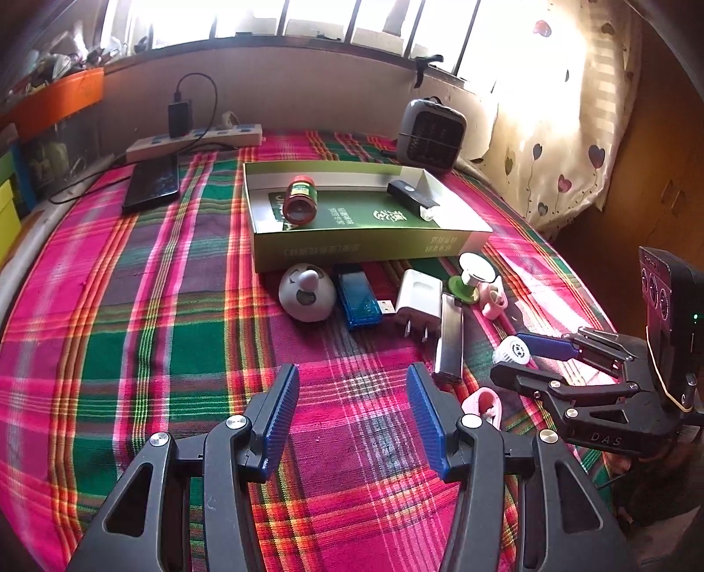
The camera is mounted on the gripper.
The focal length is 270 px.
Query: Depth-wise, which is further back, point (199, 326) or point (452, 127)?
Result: Point (452, 127).
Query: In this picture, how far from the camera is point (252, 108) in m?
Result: 0.419 m.
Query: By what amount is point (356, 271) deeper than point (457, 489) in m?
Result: 0.081 m.
